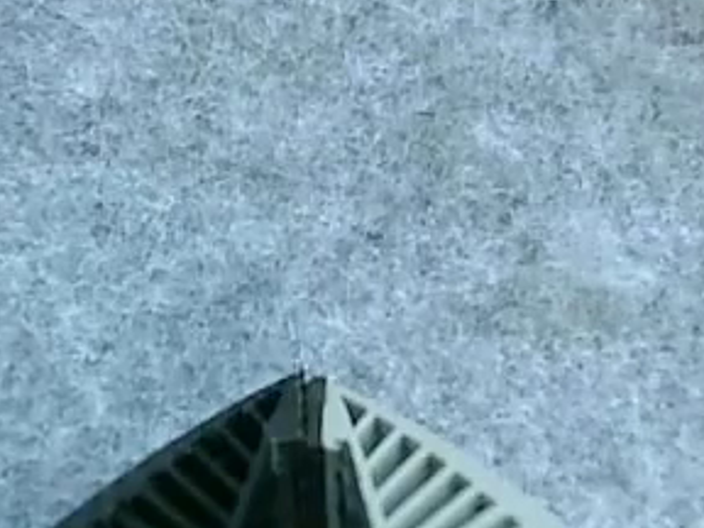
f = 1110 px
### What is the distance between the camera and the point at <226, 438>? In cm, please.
10.9 cm.

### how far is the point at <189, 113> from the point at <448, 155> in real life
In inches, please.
1.2 in.

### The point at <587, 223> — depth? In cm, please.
12.8 cm.

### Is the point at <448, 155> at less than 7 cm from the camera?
Nope.

